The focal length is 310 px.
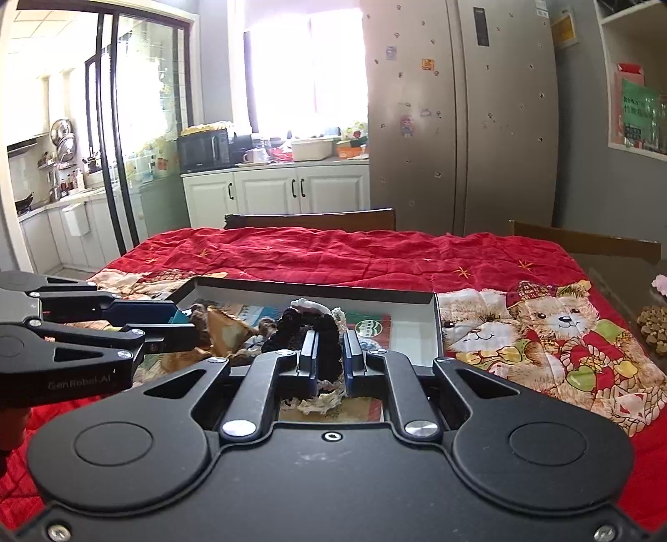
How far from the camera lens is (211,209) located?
2.017 meters

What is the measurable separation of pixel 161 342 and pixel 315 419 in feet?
0.435

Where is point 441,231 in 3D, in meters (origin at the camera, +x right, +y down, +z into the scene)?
(0.504, -0.144, 1.359)

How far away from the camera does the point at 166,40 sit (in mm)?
1684

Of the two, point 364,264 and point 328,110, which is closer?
point 364,264

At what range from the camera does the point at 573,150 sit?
1004 millimetres

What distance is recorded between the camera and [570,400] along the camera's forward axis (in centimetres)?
19.9

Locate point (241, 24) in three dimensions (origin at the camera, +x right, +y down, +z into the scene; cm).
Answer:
(-71.2, -187.2, 183.9)

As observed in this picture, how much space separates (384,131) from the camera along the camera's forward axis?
49.24 inches

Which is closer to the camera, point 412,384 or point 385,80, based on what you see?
point 412,384

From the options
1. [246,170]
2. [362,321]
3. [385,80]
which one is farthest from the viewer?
[246,170]

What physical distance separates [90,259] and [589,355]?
3377 millimetres

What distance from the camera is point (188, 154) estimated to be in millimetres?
1932

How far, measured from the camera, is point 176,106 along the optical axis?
1.967m

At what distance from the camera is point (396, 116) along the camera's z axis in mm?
1211

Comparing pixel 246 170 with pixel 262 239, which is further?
pixel 246 170

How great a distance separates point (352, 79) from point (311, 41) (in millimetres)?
446

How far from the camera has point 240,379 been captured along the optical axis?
3.24 inches

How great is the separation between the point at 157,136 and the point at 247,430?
239.0 cm

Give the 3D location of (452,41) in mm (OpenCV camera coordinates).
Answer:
(518, -941, 1003)

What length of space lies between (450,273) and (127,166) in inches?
79.06

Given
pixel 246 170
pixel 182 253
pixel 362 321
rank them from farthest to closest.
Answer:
1. pixel 246 170
2. pixel 182 253
3. pixel 362 321

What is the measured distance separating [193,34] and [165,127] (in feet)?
2.710
